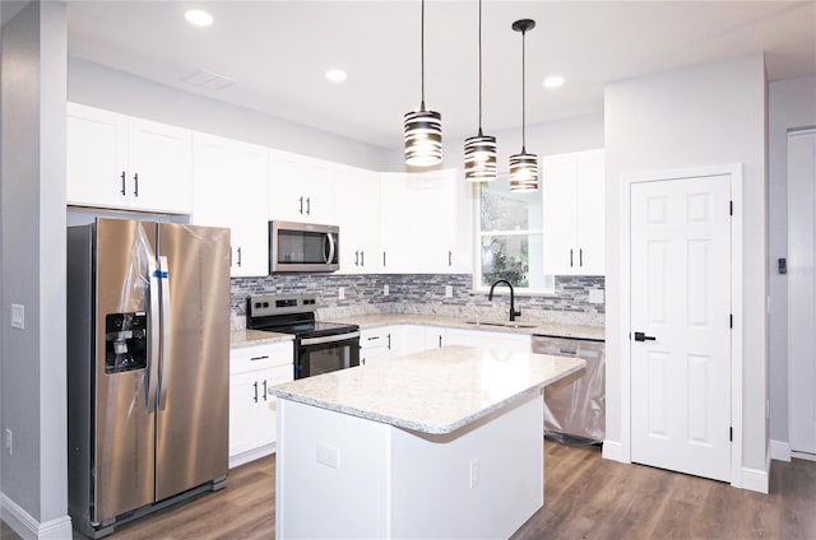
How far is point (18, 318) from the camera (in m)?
2.766
